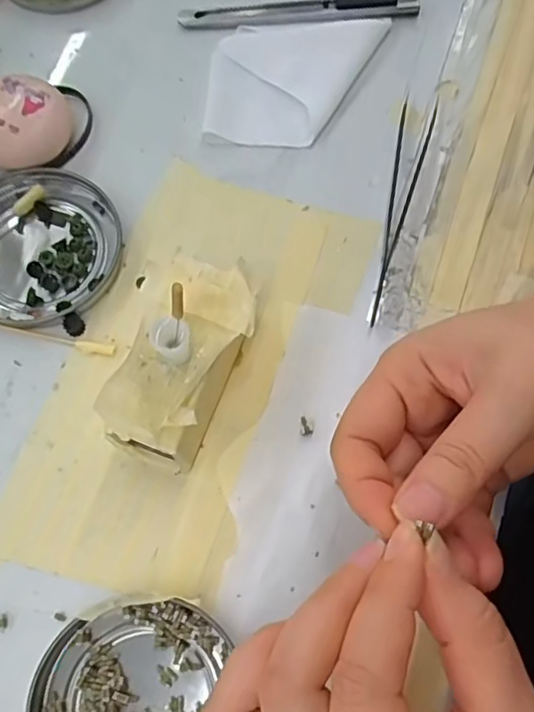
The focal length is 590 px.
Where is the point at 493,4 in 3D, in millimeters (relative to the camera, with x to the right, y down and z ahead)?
(122, -188, 331)

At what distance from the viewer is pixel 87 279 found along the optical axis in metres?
0.286

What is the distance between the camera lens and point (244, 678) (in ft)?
0.541

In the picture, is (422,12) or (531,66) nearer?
(531,66)

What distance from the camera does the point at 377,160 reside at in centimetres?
29.9

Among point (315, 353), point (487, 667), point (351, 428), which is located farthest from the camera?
point (315, 353)

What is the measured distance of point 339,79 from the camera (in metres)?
0.315

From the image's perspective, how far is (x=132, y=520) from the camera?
246 mm

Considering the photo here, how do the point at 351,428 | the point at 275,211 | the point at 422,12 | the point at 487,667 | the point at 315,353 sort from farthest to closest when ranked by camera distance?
the point at 422,12, the point at 275,211, the point at 315,353, the point at 351,428, the point at 487,667

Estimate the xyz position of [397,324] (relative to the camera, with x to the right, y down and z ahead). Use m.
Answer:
(0.060, -0.014, 0.271)

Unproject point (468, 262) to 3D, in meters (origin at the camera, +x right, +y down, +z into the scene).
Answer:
(0.095, -0.043, 0.279)

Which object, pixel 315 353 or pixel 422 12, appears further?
pixel 422 12

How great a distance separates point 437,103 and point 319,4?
0.283 ft

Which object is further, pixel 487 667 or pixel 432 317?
pixel 432 317

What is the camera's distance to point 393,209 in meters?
0.293

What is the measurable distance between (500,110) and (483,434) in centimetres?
20.0

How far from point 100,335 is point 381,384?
137 millimetres

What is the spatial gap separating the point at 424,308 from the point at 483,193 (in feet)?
0.220

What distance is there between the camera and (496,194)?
28.9 cm

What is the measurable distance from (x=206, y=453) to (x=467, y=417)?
0.117 meters

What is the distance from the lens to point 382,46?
32.6 centimetres

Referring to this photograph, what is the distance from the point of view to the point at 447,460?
17.6cm

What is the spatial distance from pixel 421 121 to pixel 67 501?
0.821ft
